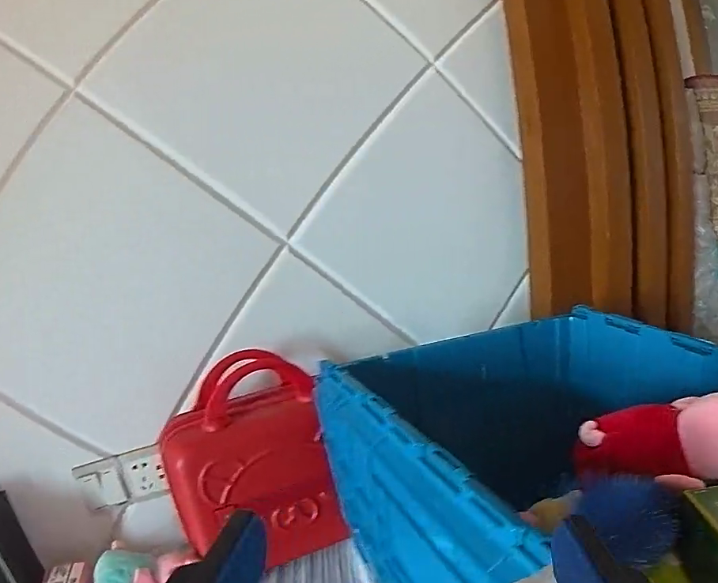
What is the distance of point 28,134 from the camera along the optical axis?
562mm

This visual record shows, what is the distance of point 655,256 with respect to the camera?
0.90 meters

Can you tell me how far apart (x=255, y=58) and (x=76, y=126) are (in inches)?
11.14

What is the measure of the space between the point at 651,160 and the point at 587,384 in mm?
547

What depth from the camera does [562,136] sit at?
801 mm

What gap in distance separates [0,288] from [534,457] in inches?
32.75

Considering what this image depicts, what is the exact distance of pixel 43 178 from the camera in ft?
1.90

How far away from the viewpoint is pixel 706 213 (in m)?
1.02

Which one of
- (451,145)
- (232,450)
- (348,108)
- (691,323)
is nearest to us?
(232,450)

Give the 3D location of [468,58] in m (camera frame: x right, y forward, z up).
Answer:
(0.193, 0.838, 0.455)

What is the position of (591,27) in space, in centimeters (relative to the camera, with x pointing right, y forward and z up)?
(41.7, 75.9, 53.4)

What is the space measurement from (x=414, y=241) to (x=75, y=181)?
1.824ft

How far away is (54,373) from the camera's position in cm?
60.9

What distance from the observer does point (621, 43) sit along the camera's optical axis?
818mm

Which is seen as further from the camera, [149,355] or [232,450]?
[149,355]

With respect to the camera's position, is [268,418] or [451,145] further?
[451,145]

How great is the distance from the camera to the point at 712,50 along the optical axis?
3.820ft

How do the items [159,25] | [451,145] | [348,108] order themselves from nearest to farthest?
[159,25], [348,108], [451,145]

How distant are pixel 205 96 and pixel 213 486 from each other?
1.797ft

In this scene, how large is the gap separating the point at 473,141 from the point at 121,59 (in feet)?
2.02

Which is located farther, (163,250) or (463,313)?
(463,313)

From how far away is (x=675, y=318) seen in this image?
38.10 inches

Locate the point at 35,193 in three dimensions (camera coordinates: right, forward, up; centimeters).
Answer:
(-46.0, 57.8, 16.5)
